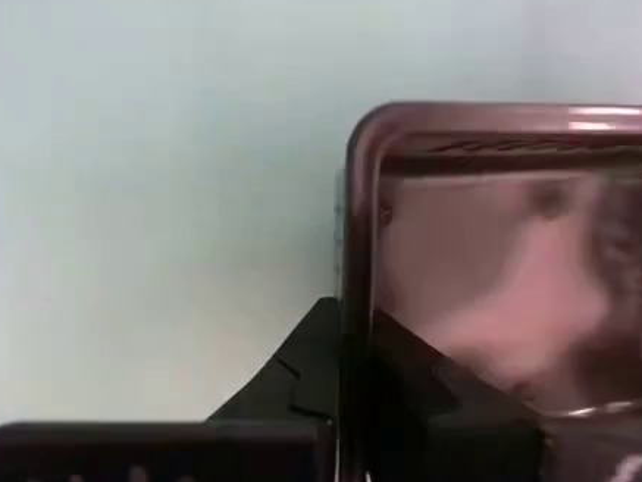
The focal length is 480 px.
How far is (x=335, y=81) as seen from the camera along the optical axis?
132 mm

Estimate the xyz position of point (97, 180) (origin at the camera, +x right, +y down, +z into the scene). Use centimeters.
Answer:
(-6.3, -1.7, 13.2)

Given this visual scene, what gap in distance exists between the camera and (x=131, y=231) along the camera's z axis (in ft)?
0.444

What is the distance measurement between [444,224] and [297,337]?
2.87 inches

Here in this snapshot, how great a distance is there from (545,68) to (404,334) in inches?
3.77

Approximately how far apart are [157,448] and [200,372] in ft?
0.382

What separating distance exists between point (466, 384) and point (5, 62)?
137 millimetres

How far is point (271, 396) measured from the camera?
0.208 feet

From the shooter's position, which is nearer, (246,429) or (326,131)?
(246,429)

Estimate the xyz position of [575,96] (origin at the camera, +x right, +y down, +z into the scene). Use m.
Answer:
(0.073, -0.042, 0.138)

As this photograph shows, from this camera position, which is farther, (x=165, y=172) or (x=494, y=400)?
(x=165, y=172)

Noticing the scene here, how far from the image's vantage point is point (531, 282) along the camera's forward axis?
14.9cm

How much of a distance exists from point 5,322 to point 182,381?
54 mm

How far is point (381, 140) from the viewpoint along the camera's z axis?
79 mm

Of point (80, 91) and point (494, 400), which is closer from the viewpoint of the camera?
point (494, 400)

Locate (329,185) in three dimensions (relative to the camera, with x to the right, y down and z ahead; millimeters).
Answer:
(2, -16, 139)

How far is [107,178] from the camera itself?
13.2cm

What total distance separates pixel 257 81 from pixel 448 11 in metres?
0.056

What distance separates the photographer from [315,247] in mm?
142

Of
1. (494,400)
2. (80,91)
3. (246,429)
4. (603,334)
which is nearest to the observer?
(246,429)

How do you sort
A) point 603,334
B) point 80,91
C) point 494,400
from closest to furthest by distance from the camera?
point 494,400 → point 80,91 → point 603,334

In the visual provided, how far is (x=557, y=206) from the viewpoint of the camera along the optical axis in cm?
14.4

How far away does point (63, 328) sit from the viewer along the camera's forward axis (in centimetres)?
13.9
